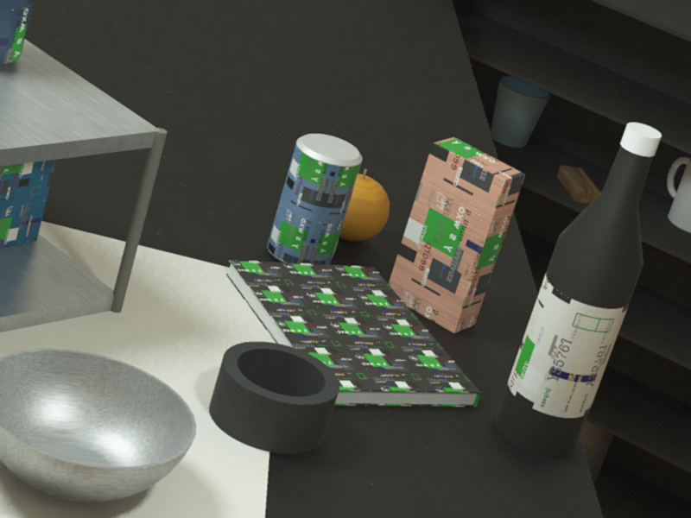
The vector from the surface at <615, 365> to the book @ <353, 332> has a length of 4.9 feet.
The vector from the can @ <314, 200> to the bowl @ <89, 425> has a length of 1.4 feet.
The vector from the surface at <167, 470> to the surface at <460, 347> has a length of 1.7 feet.
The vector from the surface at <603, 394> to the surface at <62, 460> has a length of 6.1 feet.
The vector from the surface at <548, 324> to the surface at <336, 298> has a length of 0.8 feet.
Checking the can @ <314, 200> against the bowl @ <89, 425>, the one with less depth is the bowl.
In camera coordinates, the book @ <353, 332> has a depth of 6.2 feet.
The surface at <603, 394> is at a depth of 10.6 feet.
